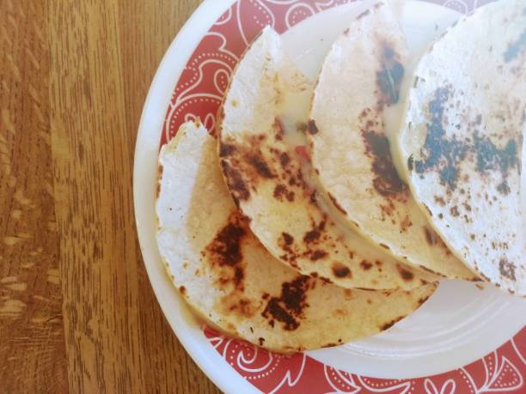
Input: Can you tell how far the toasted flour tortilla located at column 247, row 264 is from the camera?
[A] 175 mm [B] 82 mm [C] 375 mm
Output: C
